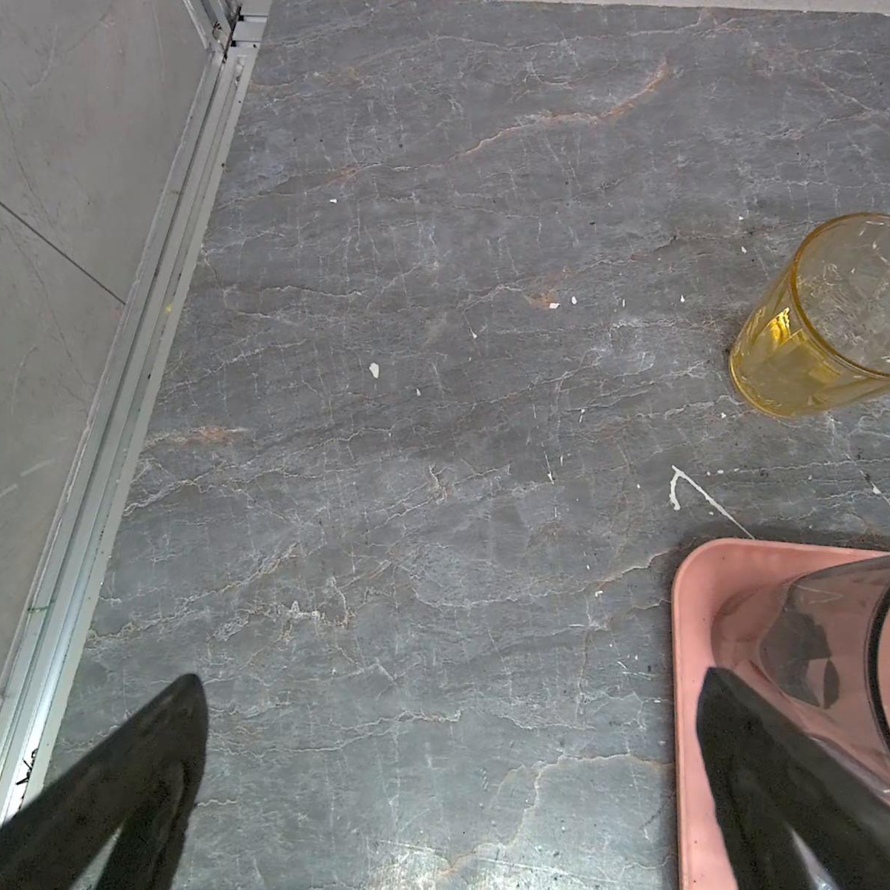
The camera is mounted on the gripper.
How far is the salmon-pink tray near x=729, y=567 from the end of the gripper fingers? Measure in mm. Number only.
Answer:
249
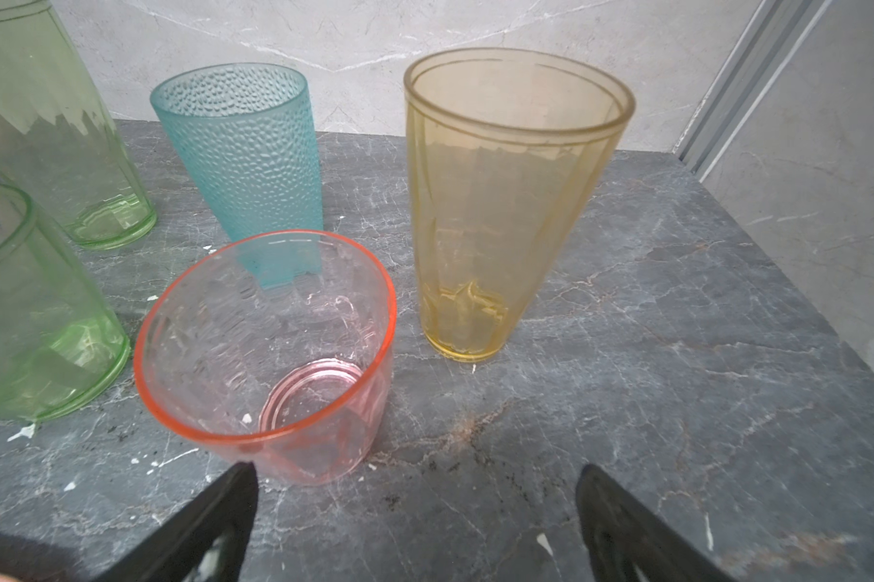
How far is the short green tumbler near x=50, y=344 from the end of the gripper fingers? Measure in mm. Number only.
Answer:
184
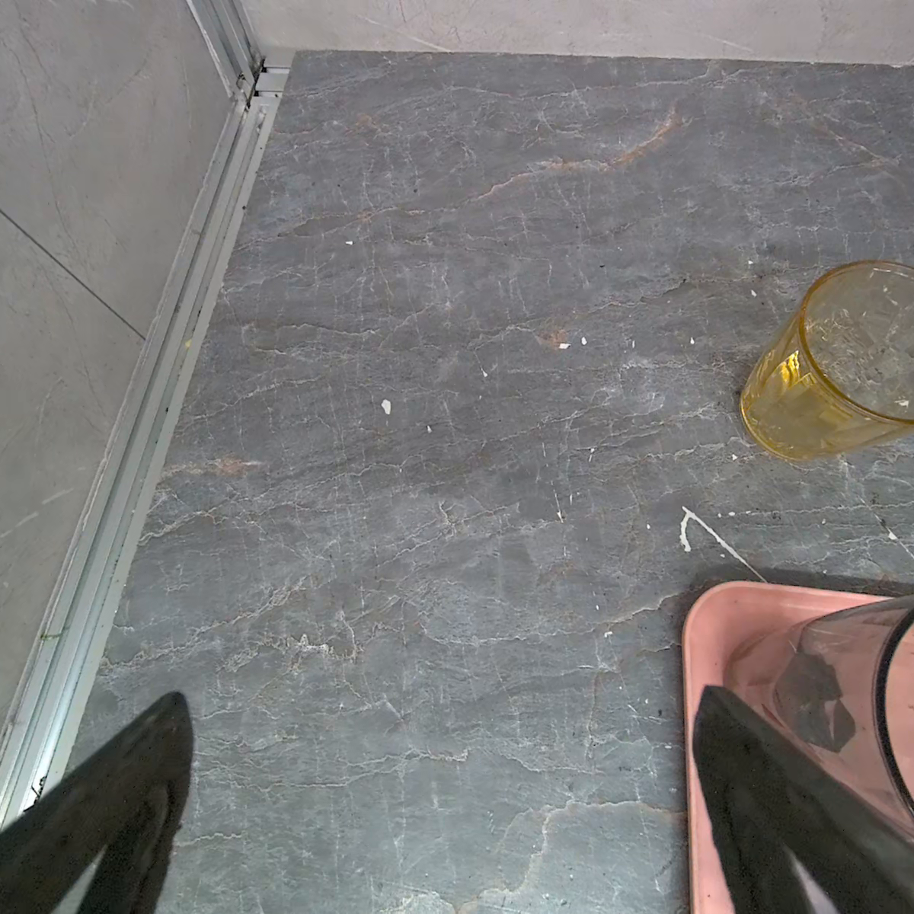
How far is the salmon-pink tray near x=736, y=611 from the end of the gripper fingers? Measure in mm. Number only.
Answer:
260
